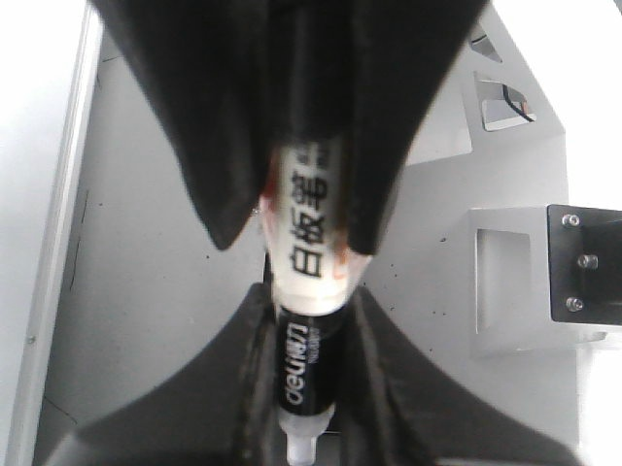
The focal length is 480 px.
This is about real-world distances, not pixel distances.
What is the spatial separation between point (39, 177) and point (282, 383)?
27.9 centimetres

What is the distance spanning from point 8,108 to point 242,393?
0.957 ft

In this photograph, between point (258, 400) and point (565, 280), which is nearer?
point (258, 400)

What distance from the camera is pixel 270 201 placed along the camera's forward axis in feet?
0.252

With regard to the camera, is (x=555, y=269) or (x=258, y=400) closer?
(x=258, y=400)

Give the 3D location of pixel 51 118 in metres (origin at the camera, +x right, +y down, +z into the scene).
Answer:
(-0.169, -0.060, 0.312)

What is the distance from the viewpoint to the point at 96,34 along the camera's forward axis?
342mm

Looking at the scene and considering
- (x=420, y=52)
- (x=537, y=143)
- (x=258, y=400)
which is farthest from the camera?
(x=537, y=143)

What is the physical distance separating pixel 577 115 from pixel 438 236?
0.199m

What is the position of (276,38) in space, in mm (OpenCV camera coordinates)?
(-5, -23, 63)

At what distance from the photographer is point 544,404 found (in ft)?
1.346

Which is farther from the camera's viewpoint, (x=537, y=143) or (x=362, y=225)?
(x=537, y=143)

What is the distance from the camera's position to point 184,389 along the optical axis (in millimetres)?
66

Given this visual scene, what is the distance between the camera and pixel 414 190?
60.3cm

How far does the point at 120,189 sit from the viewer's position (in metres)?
0.979

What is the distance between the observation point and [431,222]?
568 millimetres

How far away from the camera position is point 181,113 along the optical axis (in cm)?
6.3

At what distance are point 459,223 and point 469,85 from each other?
0.494ft

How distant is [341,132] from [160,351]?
37.51 inches

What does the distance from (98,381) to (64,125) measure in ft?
2.370

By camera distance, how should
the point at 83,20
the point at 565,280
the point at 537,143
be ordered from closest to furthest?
1. the point at 565,280
2. the point at 83,20
3. the point at 537,143

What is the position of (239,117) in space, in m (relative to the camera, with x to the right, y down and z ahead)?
(-0.010, -0.013, 0.064)

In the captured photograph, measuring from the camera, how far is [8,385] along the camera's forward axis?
29.7cm
